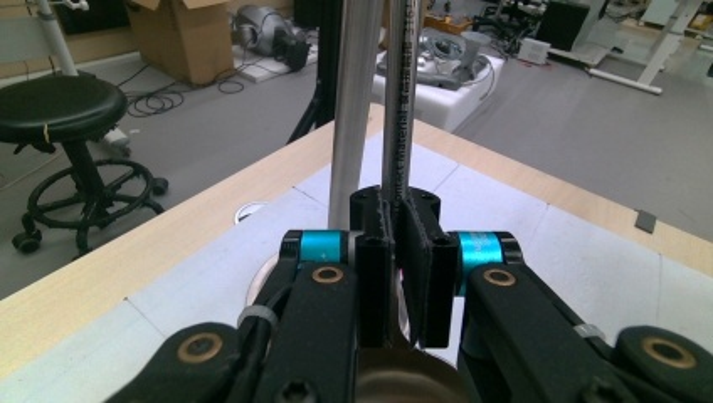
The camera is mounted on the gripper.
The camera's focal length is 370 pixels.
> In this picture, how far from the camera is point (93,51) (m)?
2.069 meters
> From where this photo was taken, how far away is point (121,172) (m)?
1.317 meters
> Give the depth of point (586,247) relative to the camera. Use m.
0.411 meters
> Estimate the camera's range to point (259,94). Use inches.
79.2 inches
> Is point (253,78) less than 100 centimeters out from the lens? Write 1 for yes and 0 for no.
0
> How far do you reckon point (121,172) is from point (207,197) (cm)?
112.4 centimeters
